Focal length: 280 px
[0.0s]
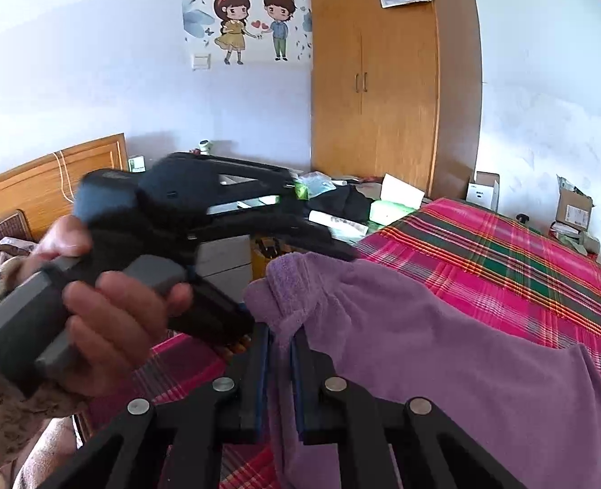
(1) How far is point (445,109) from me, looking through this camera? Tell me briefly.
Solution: Somewhere near 37.0 inches.
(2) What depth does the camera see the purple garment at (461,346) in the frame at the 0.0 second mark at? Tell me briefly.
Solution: Estimated at 6.8 inches.
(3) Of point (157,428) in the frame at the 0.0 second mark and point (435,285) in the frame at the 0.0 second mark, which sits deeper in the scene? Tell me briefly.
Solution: Farther: point (435,285) in the frame at the 0.0 second mark
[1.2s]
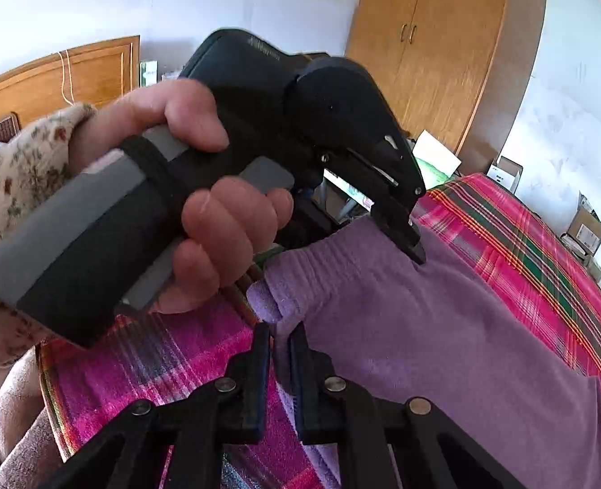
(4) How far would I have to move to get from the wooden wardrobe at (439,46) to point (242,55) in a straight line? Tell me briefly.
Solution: Close to 47.3 inches.
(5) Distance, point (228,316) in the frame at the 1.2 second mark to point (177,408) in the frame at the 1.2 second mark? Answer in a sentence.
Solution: They're about 3.2 inches apart.
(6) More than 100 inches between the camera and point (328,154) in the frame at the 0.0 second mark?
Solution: nope
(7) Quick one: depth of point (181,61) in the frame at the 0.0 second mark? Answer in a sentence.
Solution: The depth is 40.0 inches.
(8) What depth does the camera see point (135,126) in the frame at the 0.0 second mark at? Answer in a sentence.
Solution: It's 40.4 inches away.
